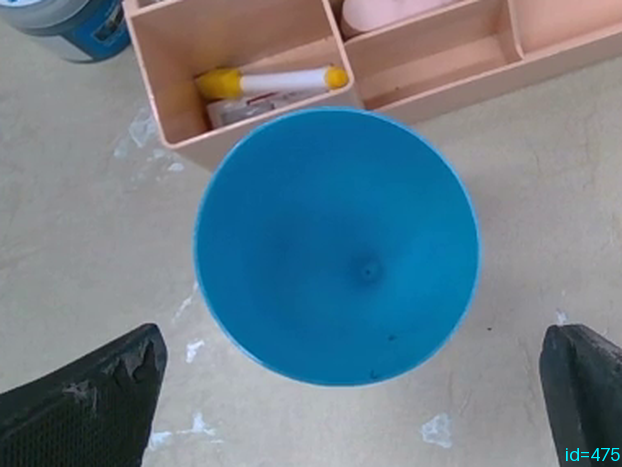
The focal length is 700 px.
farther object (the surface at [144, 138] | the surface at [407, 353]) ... The surface at [144, 138]
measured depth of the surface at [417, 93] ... 33.3 centimetres
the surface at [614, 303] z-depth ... 34.3 centimetres
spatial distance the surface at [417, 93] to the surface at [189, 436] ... 21.0 centimetres
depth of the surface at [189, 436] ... 37.6 centimetres
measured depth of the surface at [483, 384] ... 35.2 centimetres
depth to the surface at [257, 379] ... 37.3 centimetres
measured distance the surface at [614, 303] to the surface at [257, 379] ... 18.9 centimetres
